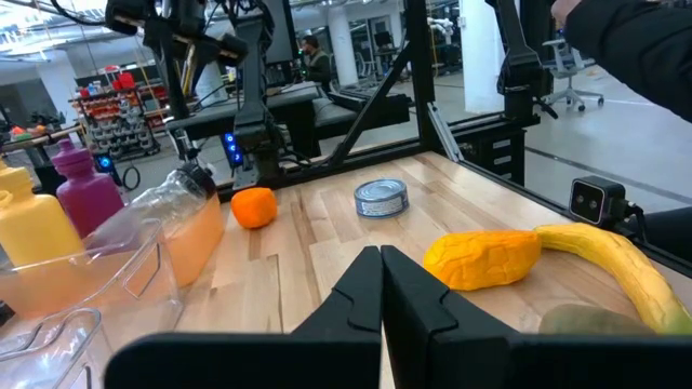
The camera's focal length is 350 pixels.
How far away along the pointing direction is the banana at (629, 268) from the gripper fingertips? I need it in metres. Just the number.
0.157
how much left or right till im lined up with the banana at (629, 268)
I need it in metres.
right 0.225
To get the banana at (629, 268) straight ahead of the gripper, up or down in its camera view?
down
